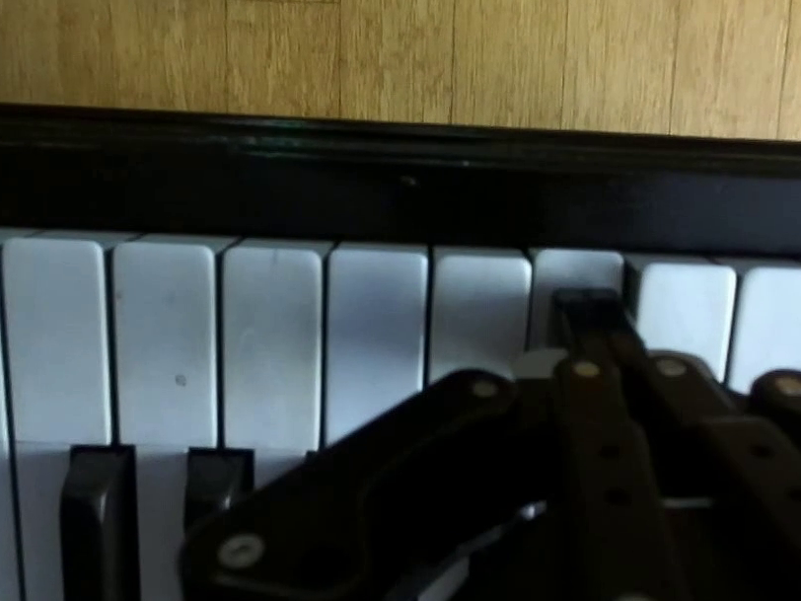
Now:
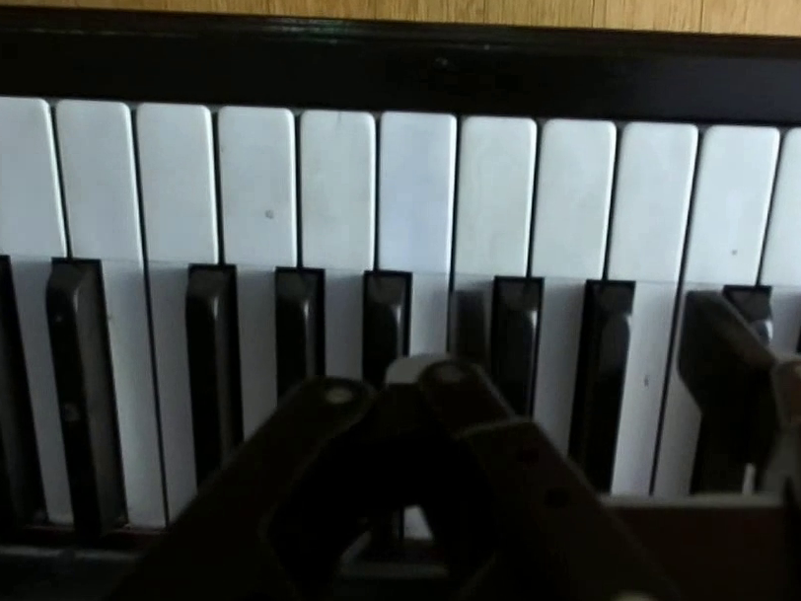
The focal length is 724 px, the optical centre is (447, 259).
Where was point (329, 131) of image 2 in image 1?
[262, 273]
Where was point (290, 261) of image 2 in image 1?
[208, 439]
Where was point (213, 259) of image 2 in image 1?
[104, 438]
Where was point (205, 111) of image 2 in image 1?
[96, 247]
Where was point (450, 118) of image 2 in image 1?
[420, 256]
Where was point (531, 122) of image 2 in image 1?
[523, 261]
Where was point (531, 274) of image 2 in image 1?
hidden
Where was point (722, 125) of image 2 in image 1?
[761, 264]
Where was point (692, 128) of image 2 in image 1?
[728, 270]
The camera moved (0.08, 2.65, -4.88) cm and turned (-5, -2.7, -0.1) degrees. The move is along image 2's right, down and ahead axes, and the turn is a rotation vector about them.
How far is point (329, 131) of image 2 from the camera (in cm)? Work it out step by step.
Same point in image 1: (262, 273)
Lens distortion: small
With the camera's turn undone = (262, 273) rotated by (5, 2.7, 0.1) degrees = (298, 210)
Disparity in y = 210 - 131 = 79 px
Pixels from centre = 210 - 259 = -49 px
Depth = (focal length * move down - pixels from centre * move ahead) / disparity = (724 * 2.65 - (-49) * (-4.88)) / 79 = (1918.6 - 239.12) / 79 = 1679.48 / 79 = 21.3 cm
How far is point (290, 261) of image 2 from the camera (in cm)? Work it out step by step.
Same point in image 1: (208, 439)
Lens distortion: small
With the camera's turn undone = (208, 439) rotated by (5, 2.7, 0.1) degrees = (249, 371)
Disparity in y = 371 - 261 = 110 px
Pixels from centre = 371 - 259 = 112 px
Depth = (focal length * move down - pixels from centre * move ahead) / disparity = (724 * 2.65 - 112 * (-4.88)) / 110 = (1918.6 - (-546.56)) / 110 = 2465.16 / 110 = 22.4 cm
